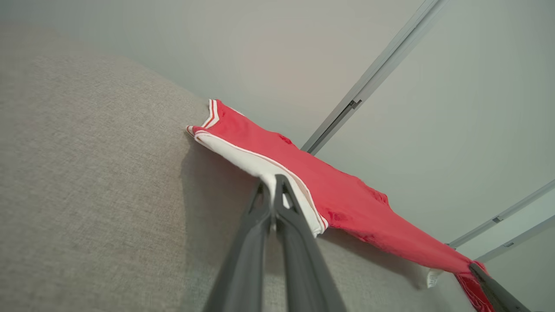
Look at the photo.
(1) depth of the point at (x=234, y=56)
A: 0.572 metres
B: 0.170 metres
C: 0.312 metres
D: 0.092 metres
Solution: A
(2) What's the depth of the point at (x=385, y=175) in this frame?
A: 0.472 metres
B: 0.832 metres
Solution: B
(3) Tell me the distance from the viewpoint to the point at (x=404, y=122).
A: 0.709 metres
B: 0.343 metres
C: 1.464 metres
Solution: A
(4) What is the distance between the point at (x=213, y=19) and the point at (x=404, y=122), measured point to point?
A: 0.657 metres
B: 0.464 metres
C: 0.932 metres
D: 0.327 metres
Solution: A
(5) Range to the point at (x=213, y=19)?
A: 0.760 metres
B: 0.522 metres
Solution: B
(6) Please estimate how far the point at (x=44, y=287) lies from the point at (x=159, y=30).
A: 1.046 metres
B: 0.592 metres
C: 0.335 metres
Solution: B
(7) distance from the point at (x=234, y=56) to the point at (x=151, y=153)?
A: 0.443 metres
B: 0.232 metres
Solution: A
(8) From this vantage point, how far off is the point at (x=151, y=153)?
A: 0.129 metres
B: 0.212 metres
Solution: B
